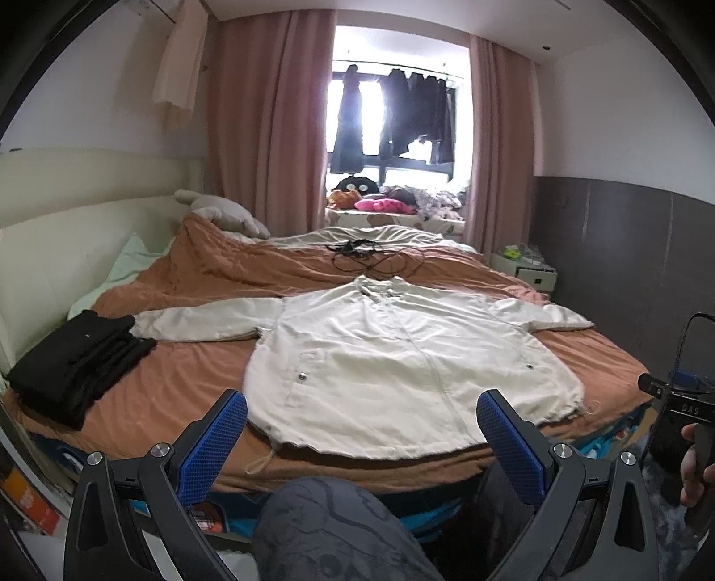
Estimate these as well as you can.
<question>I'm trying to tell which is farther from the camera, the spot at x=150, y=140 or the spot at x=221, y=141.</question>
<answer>the spot at x=221, y=141</answer>
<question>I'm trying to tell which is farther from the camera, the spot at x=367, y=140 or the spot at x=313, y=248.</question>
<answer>the spot at x=367, y=140</answer>
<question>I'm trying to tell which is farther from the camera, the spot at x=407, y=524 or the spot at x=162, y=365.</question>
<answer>the spot at x=162, y=365</answer>
